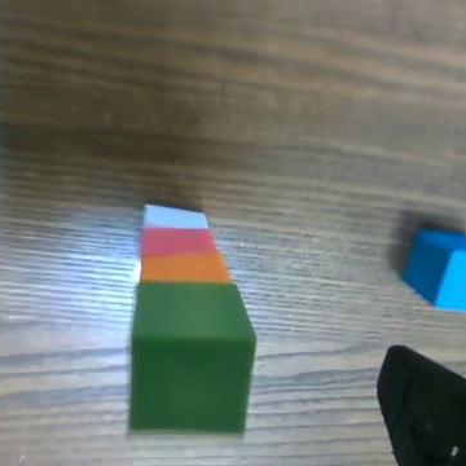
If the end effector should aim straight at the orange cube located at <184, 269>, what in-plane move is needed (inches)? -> right 0.1 inches, up 0.4 inches
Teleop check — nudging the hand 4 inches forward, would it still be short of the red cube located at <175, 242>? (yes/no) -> no
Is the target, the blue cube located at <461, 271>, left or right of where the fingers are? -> right
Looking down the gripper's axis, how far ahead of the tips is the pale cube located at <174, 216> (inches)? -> ~3.3 inches
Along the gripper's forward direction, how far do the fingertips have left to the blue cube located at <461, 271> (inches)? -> ~2.8 inches
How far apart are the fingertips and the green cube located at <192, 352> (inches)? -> ~0.7 inches
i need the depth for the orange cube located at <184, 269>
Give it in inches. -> ~4.7 inches
